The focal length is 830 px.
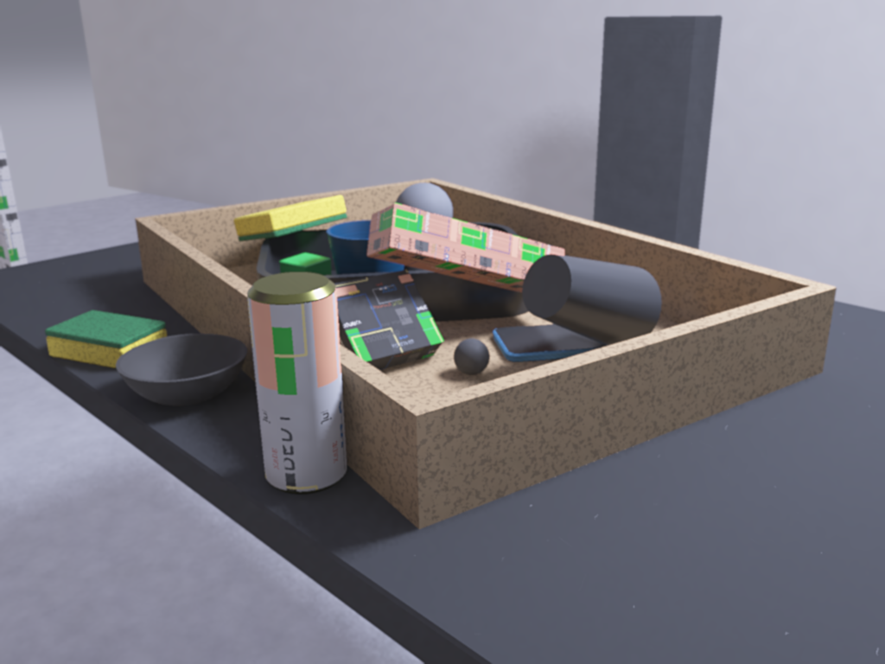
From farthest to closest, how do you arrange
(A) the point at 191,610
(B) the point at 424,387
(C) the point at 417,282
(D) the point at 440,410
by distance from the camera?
(A) the point at 191,610 → (C) the point at 417,282 → (B) the point at 424,387 → (D) the point at 440,410

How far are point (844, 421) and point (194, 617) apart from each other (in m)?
1.242

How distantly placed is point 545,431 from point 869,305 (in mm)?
2712

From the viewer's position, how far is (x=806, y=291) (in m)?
0.658

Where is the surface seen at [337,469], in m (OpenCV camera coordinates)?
(-0.067, 0.088, 0.530)

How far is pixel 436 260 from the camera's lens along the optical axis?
2.344ft

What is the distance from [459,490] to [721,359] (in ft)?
0.775

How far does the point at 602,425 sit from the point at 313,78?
380.0cm

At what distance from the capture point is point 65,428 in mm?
2195

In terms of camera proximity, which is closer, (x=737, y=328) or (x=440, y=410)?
(x=440, y=410)

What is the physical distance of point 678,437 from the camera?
1.939 ft

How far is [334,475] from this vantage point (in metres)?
0.529

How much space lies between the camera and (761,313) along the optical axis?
2.035 ft

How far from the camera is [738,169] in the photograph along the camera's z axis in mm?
2968

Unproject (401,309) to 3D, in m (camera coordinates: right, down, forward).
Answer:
(-0.035, -0.020, 0.713)

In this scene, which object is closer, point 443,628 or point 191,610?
point 443,628

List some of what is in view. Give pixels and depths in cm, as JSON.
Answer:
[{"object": "sponge", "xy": [289, 219], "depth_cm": 90.0}, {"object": "bowl", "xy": [182, 365], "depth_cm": 69.7}]

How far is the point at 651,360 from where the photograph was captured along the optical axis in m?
0.564
